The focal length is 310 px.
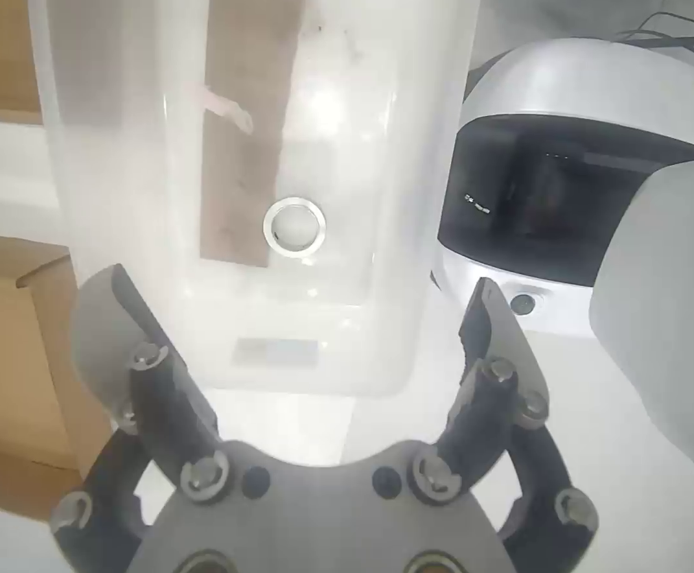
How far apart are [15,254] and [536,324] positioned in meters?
0.87

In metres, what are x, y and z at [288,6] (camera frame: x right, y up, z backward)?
(-0.040, 0.191, -0.191)

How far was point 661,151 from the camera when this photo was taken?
22.77 inches

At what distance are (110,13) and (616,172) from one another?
82.8cm

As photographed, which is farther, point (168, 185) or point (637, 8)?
point (637, 8)

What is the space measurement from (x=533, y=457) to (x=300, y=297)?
0.734 feet

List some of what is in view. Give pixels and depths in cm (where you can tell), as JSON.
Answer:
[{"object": "brown cardboard strip", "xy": [253, 55], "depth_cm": 20.3}, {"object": "clear plastic bin", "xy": [120, 120]}, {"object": "metal ring", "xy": [294, 227]}]

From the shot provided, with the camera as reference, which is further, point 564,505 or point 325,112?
point 325,112

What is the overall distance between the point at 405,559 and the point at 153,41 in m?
0.30

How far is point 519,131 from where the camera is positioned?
24.55 inches

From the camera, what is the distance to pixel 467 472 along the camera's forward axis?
68 millimetres

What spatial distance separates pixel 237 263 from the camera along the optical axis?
0.875ft

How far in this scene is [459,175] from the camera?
695 mm

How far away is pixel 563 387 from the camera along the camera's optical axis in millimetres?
1169

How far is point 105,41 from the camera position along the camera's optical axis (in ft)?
0.57

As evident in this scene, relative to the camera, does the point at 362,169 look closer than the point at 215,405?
Yes

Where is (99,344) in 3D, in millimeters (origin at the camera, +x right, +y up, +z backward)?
(-67, -16, -79)

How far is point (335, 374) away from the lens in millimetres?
229
